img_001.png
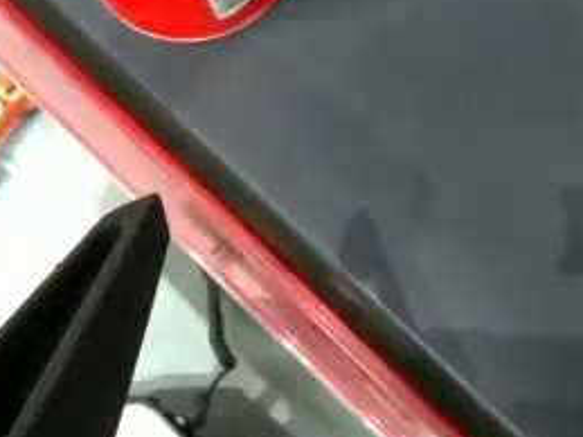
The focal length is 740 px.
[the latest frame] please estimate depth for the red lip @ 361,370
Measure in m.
0.213
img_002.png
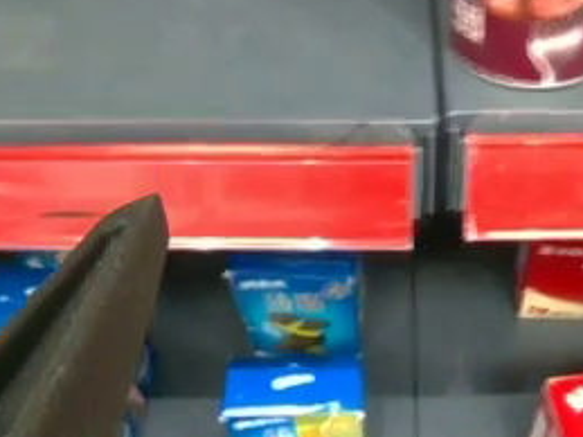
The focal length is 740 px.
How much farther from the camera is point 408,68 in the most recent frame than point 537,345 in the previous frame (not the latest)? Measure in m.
0.074
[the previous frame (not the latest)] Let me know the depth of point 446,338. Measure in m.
0.207
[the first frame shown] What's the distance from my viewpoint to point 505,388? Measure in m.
0.200
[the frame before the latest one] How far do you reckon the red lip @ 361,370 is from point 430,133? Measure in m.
0.075
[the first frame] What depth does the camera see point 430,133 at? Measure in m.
0.225
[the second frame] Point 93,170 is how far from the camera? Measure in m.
0.275
